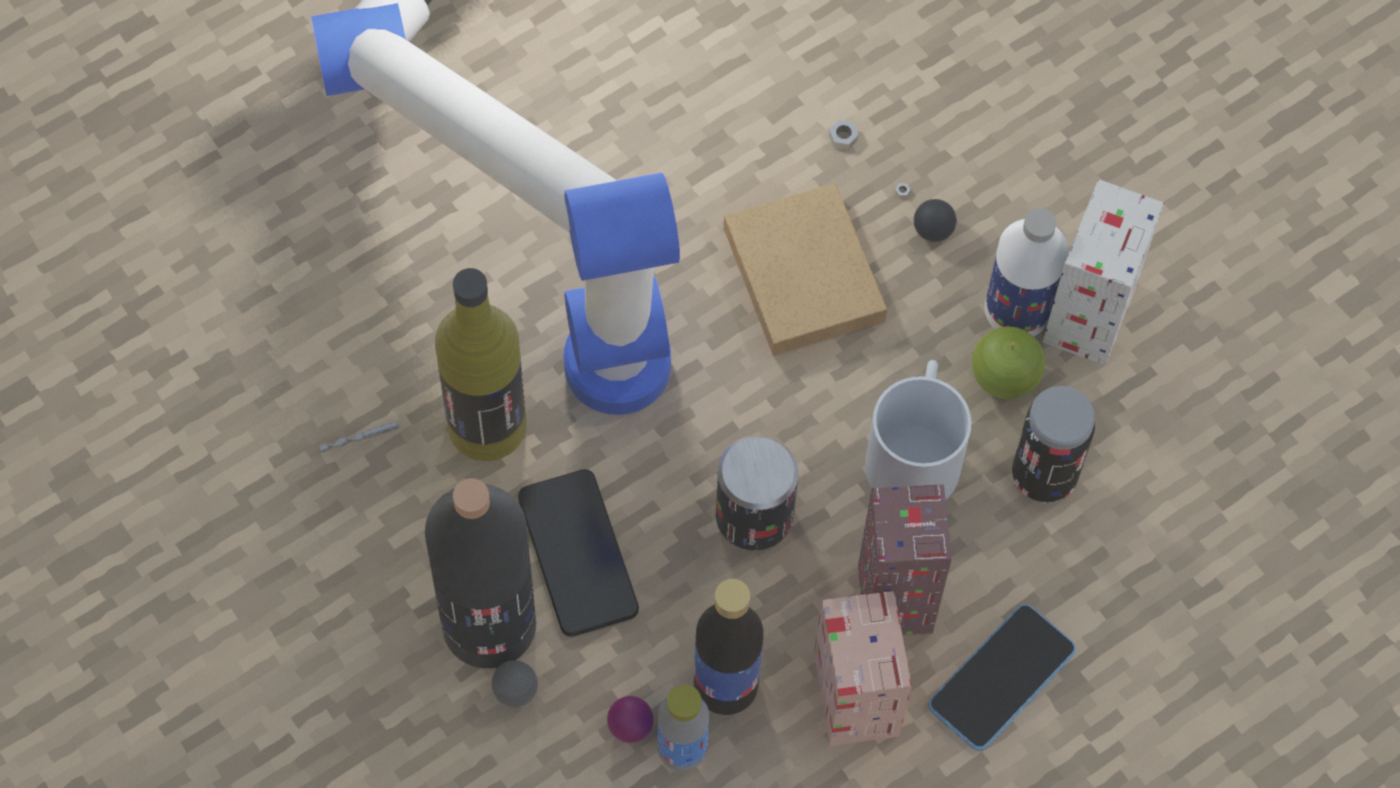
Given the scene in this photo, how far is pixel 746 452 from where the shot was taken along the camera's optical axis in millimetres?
2704

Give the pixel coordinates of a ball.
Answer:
(935,220)

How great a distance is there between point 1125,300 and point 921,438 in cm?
24.1

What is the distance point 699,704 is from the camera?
2.58m

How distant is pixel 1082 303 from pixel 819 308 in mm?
257

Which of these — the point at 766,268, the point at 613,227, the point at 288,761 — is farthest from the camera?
the point at 766,268

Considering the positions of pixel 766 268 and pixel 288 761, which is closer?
pixel 288 761

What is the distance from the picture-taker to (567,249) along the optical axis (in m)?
2.91

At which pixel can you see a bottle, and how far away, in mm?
(481,573), 2516 mm

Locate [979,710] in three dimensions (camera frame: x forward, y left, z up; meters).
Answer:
(2.711, -0.257, -0.291)

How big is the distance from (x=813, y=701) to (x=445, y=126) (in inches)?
24.68

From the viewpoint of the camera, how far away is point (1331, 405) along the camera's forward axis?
2855 mm

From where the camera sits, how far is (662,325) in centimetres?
273.7

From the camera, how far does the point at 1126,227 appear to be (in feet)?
8.99

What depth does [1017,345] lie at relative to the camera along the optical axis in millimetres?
2805

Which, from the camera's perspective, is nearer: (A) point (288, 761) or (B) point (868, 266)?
(A) point (288, 761)

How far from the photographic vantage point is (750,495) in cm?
268.7

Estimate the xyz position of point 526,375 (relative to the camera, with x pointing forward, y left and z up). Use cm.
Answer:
(285.5, 16.8, 1.8)

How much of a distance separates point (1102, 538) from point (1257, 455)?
177mm
